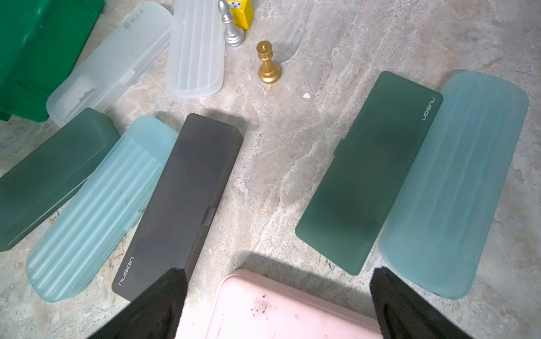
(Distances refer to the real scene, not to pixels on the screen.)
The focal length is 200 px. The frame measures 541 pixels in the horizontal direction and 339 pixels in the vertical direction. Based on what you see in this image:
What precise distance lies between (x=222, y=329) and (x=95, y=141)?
0.847ft

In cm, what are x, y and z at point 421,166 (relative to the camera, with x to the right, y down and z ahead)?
(15.3, -0.3, 19.7)

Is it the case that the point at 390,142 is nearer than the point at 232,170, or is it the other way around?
the point at 390,142

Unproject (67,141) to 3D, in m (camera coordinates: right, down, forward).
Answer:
(-0.267, -0.034, 0.258)

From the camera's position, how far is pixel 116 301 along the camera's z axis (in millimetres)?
227

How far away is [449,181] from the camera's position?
191 mm

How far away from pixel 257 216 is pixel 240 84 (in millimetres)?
164

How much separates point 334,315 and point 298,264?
52 mm

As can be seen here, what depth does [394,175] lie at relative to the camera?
194mm

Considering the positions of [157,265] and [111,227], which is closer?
[157,265]

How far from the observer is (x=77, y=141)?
256mm

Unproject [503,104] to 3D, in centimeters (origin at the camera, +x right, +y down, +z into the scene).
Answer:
(24.1, -6.2, 19.9)

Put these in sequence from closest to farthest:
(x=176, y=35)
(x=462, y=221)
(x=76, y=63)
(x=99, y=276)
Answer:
(x=462, y=221) → (x=99, y=276) → (x=176, y=35) → (x=76, y=63)

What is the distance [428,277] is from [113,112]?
41.9 cm

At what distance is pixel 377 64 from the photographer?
0.243m

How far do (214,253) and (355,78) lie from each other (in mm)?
259

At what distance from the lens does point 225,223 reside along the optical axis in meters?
0.228

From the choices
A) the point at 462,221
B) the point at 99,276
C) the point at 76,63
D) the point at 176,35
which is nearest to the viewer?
the point at 462,221

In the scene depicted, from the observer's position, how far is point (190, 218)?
0.693 ft

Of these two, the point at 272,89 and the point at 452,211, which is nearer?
the point at 452,211

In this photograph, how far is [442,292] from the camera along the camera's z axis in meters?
0.171

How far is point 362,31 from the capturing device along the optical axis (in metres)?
0.256

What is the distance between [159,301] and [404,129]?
238mm
